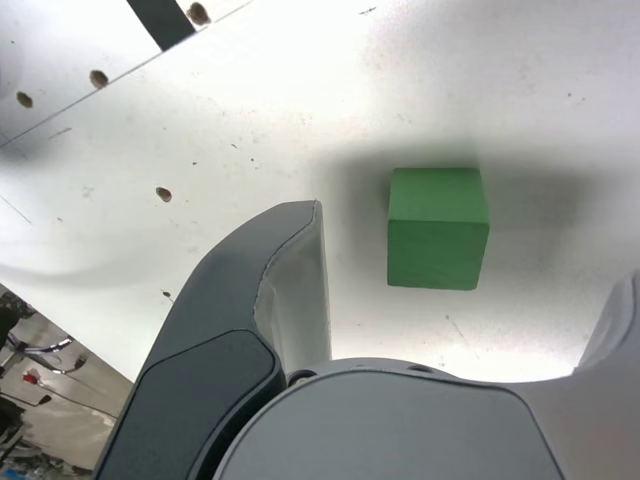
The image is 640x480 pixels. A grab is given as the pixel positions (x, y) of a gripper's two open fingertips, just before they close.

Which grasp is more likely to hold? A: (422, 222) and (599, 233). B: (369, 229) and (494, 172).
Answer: B

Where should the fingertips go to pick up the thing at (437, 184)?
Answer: [[367, 212], [502, 216]]

